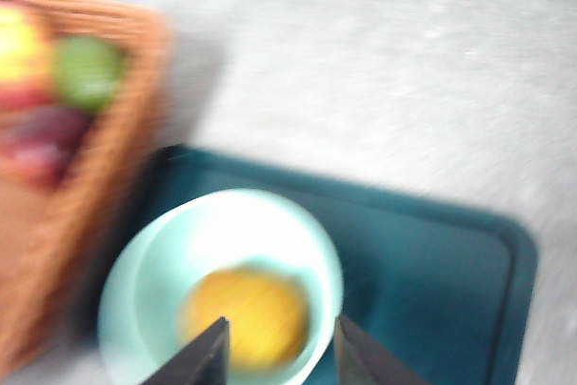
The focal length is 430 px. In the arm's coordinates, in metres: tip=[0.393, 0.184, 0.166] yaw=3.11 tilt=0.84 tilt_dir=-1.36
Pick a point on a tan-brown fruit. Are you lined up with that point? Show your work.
Tan-brown fruit: at (246, 317)
Spot straight below the gripper: (343, 379)
Offset right in the picture ≈ -0.045 m
Offset up in the picture ≈ 0.028 m
Picture right, in the arm's axes = (cos(yaw), sin(yaw)) = (cos(3.11), sin(3.11)) = (-1.000, 0.032)
Picture up, in the arm's axes = (-sin(yaw), cos(yaw)) = (-0.032, -1.000)
Move = offset right · picture right + offset up · picture up = -0.045 · (-1.000, 0.032) + 0.028 · (-0.032, -1.000) = (0.044, -0.029) m
Goal = tip + move = (0.393, 0.184) + (0.044, -0.029) = (0.437, 0.155) m
Length of the move = √(0.044² + (-0.029)²) = 0.053 m
Lined up (within 0.02 m)? 0.053 ≥ 0.02, so no
